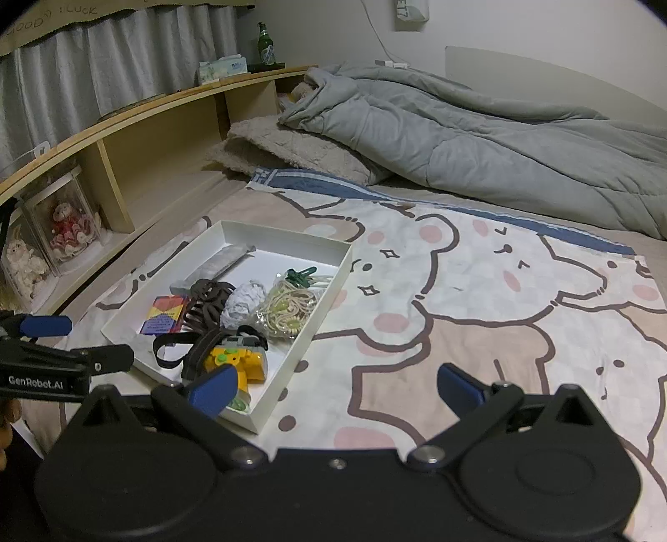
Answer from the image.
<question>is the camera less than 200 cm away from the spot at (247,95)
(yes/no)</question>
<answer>Yes</answer>
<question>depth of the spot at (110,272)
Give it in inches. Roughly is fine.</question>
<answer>22 in</answer>
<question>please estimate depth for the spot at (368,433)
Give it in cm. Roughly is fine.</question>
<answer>29 cm</answer>
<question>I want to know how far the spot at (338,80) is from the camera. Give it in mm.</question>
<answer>714 mm</answer>
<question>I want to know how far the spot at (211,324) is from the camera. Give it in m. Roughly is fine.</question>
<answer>0.39 m</answer>
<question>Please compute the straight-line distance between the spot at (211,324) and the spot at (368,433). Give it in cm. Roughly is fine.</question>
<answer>25 cm</answer>
